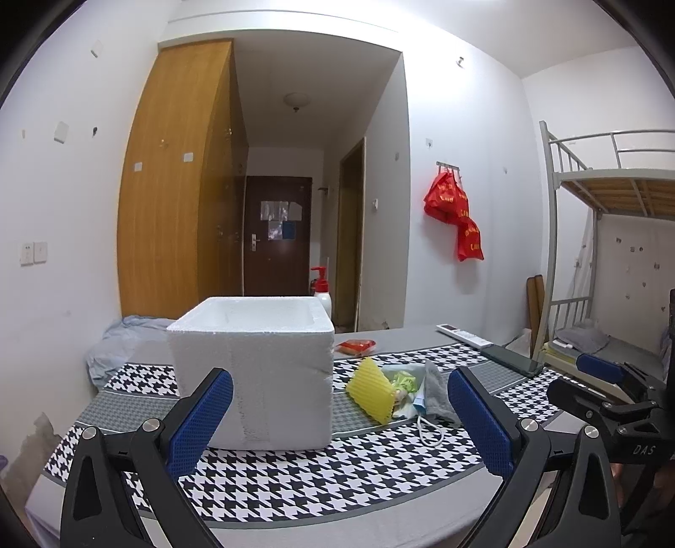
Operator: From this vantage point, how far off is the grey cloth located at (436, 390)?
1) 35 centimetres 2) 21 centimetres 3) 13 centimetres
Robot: 1) 35 centimetres
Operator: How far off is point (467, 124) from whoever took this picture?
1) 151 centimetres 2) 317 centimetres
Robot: 1) 151 centimetres
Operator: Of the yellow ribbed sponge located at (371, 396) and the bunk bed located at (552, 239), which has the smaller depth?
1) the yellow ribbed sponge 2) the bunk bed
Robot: 1) the yellow ribbed sponge
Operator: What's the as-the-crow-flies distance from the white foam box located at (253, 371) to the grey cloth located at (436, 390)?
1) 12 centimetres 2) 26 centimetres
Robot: 2) 26 centimetres
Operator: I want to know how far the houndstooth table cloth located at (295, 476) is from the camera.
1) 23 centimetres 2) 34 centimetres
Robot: 1) 23 centimetres
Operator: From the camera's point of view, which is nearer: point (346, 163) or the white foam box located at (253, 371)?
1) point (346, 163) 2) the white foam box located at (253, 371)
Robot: 2) the white foam box located at (253, 371)
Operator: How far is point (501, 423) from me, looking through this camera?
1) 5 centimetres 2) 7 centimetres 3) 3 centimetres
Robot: 2) 7 centimetres
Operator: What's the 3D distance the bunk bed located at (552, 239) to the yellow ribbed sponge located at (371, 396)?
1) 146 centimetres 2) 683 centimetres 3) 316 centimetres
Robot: 1) 146 centimetres
